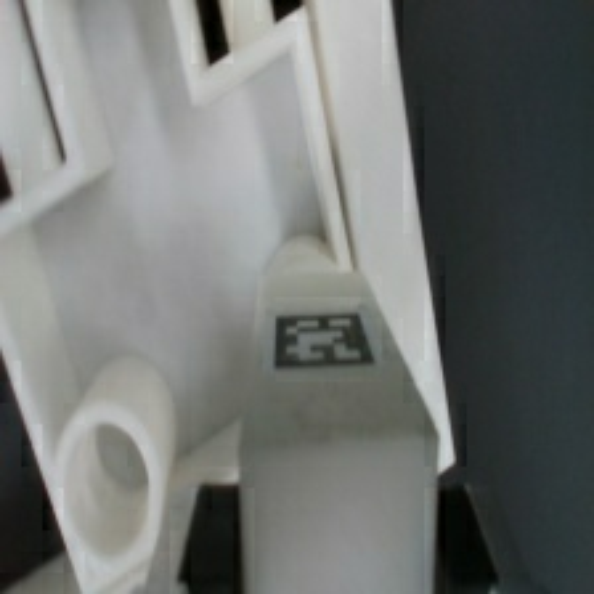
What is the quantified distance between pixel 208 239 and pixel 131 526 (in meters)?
0.063

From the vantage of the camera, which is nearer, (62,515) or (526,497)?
(62,515)

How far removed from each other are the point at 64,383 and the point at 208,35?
0.087m

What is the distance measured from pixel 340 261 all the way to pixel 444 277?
0.055m

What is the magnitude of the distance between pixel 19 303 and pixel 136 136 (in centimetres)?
4.8

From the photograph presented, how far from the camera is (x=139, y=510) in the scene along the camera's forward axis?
0.152m

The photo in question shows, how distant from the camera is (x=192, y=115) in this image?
0.492 ft

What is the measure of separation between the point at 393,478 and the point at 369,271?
0.070 metres

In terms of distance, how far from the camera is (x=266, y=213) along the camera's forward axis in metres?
0.157

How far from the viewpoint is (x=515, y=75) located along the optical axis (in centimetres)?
15.9

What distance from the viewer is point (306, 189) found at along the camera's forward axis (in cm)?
15.7

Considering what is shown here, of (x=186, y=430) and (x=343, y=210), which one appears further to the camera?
(x=186, y=430)

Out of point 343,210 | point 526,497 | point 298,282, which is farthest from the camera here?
point 526,497

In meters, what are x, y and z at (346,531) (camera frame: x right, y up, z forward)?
(0.007, -0.021, 0.067)

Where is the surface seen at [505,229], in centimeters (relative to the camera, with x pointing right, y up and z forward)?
(8.1, 1.4, 16.7)

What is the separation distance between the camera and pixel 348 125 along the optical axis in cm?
12.7

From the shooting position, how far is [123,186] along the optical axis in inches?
5.95

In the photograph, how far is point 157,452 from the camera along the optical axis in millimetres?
141

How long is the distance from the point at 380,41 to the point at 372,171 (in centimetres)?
2.1

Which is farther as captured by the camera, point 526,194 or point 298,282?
point 526,194

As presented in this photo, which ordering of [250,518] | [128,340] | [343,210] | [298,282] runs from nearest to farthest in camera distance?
[250,518], [298,282], [343,210], [128,340]

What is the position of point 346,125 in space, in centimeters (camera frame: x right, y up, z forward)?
(1.4, 2.8, 12.7)

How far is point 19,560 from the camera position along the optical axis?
6.47 inches
